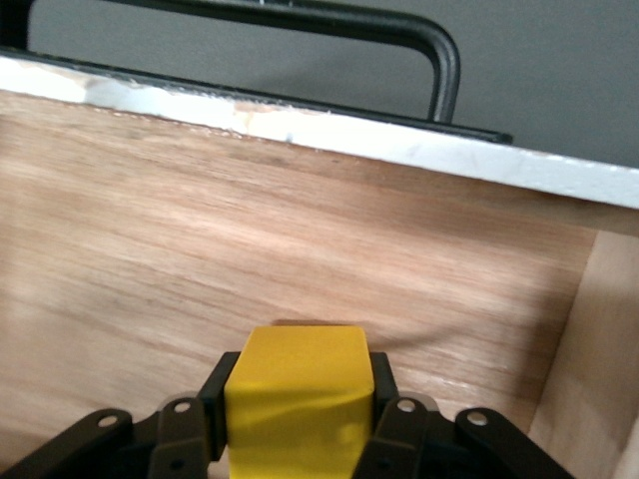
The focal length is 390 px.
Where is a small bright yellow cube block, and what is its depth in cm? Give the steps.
Position in the image: (301, 384)
Endpoints: (225, 402), (371, 402)
Size in pixels = 371 - 225 = 146 px
True size ~ 4.6 cm
Distance from the camera = focal length * true size / size in pixels = 390 * 4.6 / 146 = 12.3 cm
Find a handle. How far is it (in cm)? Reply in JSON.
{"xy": [397, 29], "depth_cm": 12.3}
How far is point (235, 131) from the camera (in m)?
0.102
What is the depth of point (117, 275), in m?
0.185
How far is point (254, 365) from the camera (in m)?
0.133
